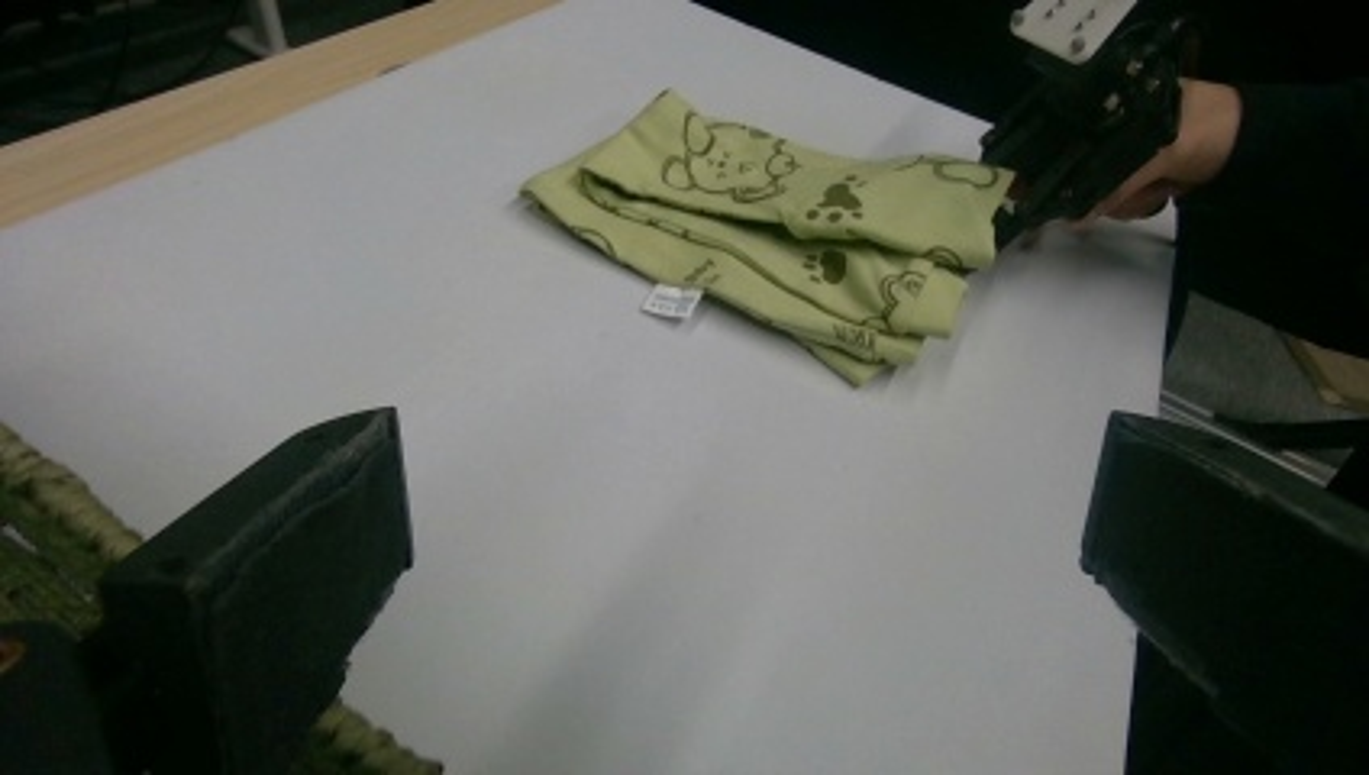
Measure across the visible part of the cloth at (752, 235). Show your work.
True size ≈ 23.4 cm
Edges: (528, 183), (962, 284)
Size in pixels = sqrt((962 - 528)^2 + (284 - 183)^2) = 446 px
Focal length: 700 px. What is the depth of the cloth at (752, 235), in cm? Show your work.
Depth = focal length * true size / size in pixels = 700 * 23.4 / 446 = 36.7 cm
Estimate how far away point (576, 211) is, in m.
0.37
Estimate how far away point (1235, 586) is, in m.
0.07
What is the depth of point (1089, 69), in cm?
33.6
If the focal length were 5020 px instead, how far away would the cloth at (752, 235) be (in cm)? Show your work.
Depth = focal length * true size / size in pixels = 5020 * 23.4 / 446 = 263.4 cm
